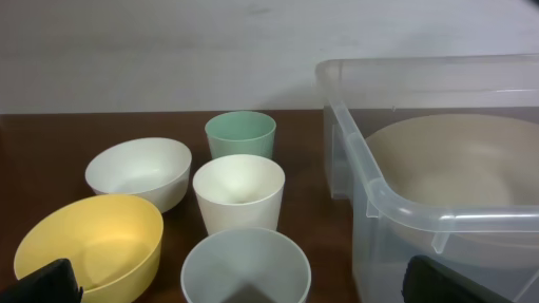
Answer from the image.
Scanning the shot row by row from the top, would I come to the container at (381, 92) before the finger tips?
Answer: Yes.
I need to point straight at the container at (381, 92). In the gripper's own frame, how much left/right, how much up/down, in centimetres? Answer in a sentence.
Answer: The in-plane displacement from the gripper axis to the container at (381, 92) amounts to 16 cm to the right and 4 cm down.
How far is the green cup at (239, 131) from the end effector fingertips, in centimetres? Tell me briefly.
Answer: About 32 cm straight-line.
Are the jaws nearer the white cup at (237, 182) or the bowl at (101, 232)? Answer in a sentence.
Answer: The white cup is the closer one.
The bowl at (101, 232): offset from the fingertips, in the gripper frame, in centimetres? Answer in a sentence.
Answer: The TCP reaches the bowl at (101, 232) after a tool-frame translation of 14 cm to the left, 15 cm down and 20 cm forward.
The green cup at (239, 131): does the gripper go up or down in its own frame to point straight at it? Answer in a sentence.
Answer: To aim directly at the green cup at (239, 131), the end effector must shift, in its own frame, down.
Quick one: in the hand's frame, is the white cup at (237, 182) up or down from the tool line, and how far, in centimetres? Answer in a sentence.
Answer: The up/down move of the end effector in its own frame that lines it up with the white cup at (237, 182) is 10 cm down.
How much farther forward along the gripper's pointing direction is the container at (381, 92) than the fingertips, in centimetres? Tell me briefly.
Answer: Roughly 32 cm ahead of the tips.
